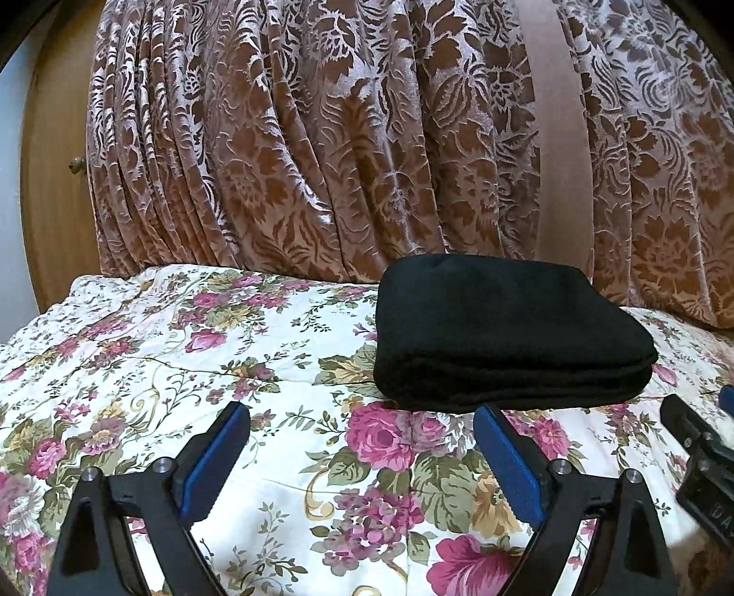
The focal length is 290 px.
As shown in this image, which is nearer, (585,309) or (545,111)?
(585,309)

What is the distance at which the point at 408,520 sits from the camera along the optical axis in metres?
0.124

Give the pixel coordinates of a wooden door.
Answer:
(51, 181)

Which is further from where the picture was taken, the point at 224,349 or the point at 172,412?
the point at 224,349

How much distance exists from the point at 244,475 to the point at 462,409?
0.535 feet

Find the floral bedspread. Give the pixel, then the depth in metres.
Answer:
(222, 370), 0.254 metres

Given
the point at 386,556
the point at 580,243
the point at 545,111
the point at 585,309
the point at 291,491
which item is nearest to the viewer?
the point at 386,556

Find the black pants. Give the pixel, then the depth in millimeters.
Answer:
(506, 332), 212 millimeters

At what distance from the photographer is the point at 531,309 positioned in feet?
0.821

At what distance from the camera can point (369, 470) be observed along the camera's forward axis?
15.8 cm

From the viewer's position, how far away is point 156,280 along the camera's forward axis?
0.503 meters

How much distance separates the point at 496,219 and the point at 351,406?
1.112ft

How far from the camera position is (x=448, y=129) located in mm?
384

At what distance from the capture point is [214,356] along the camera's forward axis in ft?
0.919

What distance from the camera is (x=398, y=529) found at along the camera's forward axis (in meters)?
0.119

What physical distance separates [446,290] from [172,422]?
274 mm

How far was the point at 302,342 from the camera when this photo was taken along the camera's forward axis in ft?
0.993

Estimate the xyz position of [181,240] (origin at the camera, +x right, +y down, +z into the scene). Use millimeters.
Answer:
(-395, -131, 526)

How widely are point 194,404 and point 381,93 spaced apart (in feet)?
1.568

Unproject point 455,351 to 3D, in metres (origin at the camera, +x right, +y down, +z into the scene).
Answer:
(0.060, 0.035, 0.188)
